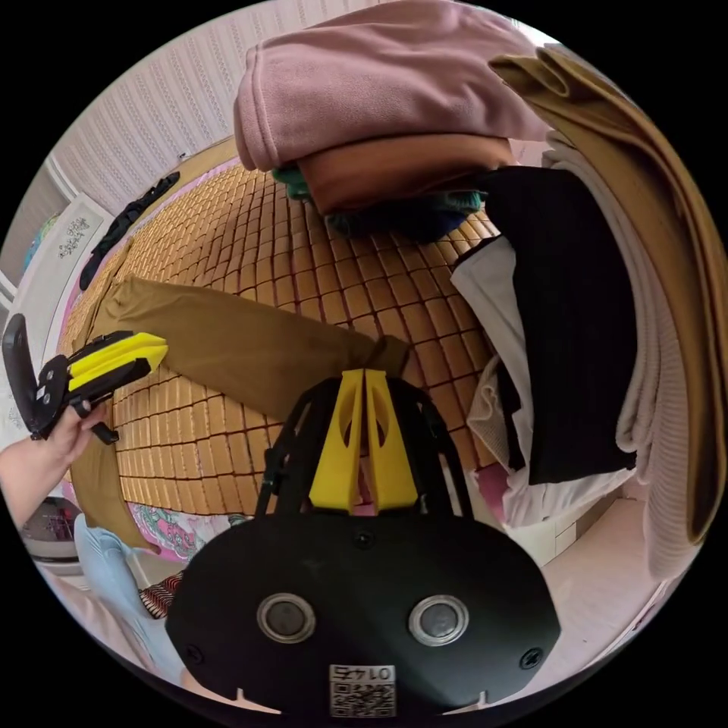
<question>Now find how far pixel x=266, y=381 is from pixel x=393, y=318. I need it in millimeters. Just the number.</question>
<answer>139</answer>
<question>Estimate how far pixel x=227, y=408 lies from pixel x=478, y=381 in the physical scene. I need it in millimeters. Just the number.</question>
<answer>252</answer>
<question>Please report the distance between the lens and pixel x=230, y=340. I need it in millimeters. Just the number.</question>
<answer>210</answer>
